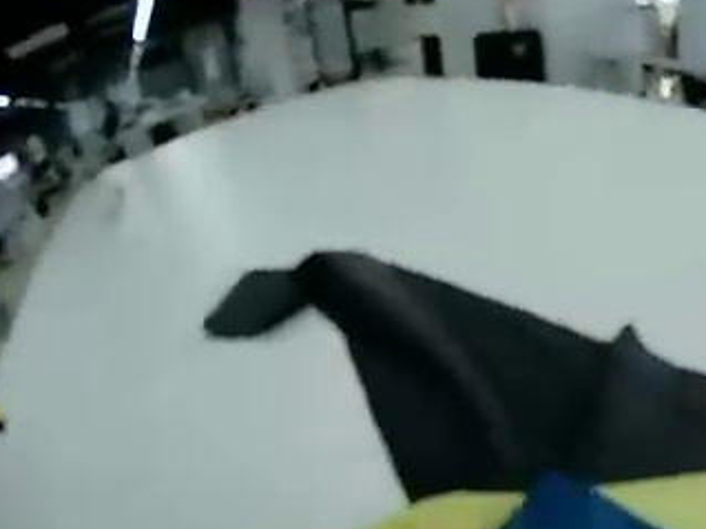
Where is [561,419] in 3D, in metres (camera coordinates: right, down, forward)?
(0.092, 0.069, 0.186)

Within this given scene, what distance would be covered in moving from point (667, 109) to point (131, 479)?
3.337ft

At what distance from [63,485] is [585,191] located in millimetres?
503

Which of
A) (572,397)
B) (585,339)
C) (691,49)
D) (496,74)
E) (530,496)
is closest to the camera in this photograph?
(530,496)

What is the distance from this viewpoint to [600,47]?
210.1 centimetres

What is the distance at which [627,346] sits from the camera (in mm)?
205

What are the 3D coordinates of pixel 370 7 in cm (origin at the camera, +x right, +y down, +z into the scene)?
(9.4, -338.6, 547.9)

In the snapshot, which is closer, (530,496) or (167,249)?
(530,496)

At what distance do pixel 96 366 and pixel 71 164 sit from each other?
5457mm

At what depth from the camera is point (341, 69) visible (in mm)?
5778

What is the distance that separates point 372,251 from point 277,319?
108 millimetres

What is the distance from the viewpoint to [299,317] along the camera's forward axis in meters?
0.321

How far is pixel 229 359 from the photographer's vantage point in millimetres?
296

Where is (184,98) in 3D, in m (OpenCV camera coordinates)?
(-1.865, -1.824, 4.639)

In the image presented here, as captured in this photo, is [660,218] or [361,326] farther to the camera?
[660,218]

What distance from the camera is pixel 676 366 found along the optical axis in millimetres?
195

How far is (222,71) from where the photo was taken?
5183 mm

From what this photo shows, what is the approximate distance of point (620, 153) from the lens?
517 mm

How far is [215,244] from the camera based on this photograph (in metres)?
0.488

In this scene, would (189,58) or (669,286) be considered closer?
(669,286)

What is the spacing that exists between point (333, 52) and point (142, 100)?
96.71 inches

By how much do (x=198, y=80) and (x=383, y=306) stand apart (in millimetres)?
5637

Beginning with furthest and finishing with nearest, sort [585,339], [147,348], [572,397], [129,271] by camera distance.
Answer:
[129,271] > [147,348] > [585,339] > [572,397]
